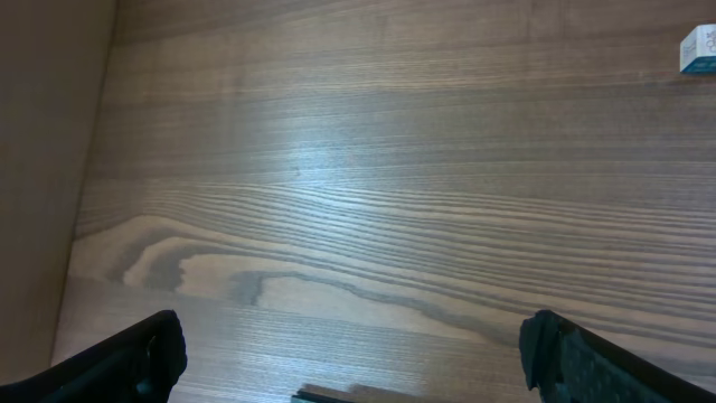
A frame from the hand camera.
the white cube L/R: right
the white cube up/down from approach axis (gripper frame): up: 2.3 inches
